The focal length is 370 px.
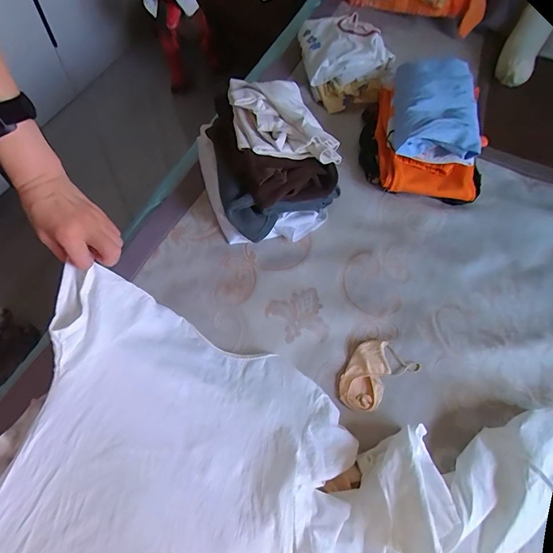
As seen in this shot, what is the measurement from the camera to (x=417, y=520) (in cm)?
39.8

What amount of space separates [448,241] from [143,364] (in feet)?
1.817

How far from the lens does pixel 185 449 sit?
0.411 m

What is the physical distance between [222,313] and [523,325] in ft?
1.635

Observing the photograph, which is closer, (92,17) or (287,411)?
(287,411)

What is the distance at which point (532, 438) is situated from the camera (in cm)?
46.9

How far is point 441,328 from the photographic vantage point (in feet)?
1.965

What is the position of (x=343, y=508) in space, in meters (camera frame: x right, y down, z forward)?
(0.078, 0.274, 0.434)

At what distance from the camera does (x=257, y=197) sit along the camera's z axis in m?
0.572

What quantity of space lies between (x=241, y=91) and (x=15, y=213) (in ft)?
2.831

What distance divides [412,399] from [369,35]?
0.711 m

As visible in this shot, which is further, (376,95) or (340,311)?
(376,95)

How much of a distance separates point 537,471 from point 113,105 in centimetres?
207.3

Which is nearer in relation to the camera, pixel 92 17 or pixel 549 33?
pixel 549 33

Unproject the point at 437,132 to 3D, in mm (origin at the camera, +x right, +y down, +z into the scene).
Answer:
(272, -244, 622)

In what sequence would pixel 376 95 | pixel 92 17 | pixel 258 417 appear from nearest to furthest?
pixel 258 417, pixel 376 95, pixel 92 17

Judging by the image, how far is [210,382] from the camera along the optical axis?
1.633 feet

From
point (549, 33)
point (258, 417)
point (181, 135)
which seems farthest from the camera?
point (181, 135)

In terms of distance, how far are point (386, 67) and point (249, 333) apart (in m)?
0.620

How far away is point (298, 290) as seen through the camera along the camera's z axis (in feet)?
2.049

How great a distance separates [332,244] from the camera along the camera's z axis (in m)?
0.655

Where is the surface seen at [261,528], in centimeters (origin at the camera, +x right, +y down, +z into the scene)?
(-1.5, 26.4, 38.4)

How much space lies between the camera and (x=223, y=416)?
46.3cm
